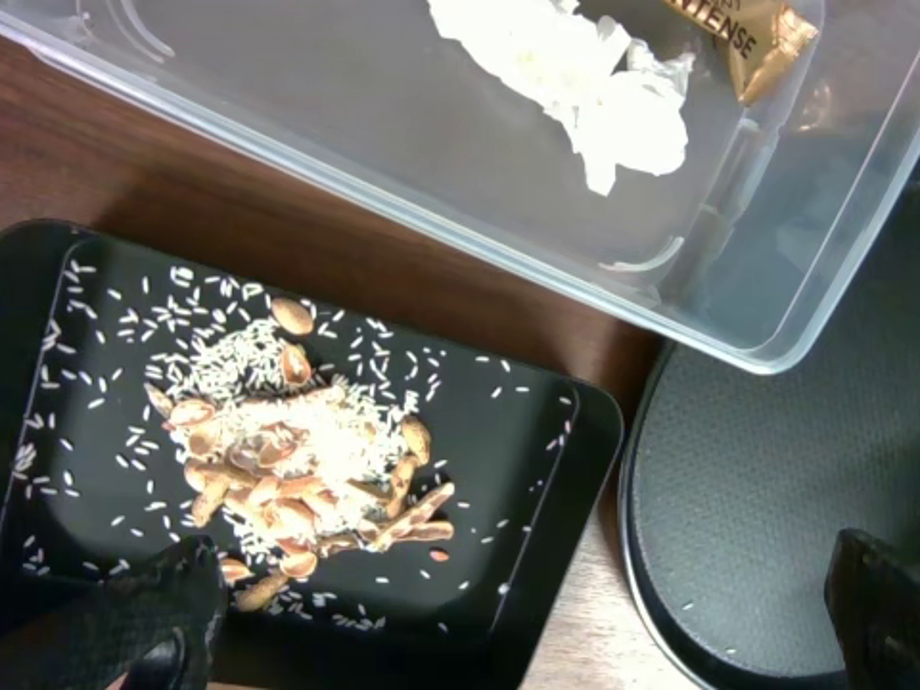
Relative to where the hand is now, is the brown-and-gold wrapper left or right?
right
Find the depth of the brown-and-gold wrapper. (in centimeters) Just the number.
28.0
